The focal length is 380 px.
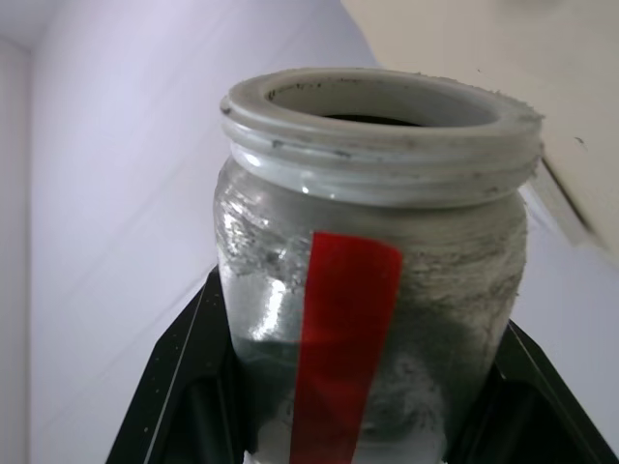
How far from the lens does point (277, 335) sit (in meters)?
0.056

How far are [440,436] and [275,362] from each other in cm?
3.1

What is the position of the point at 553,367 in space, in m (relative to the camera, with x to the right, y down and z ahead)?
(0.041, 0.023, 0.064)

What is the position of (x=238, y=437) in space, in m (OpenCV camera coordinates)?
(-0.013, 0.036, 0.066)

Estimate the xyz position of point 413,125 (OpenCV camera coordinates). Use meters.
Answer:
(0.019, -0.020, 0.069)

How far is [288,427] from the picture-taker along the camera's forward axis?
61mm

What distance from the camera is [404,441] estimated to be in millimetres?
60

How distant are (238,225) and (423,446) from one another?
0.047 m

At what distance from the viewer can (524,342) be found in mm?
67

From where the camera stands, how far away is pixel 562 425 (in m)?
0.056

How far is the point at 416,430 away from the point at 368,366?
0.016 m

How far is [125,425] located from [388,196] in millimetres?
50

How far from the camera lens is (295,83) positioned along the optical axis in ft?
0.211

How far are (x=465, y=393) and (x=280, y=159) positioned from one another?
47 millimetres

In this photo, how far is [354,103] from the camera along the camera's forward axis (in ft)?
0.224

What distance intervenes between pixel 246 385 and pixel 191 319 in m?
0.015

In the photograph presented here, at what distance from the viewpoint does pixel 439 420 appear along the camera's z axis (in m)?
0.061

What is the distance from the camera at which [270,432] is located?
0.063 metres
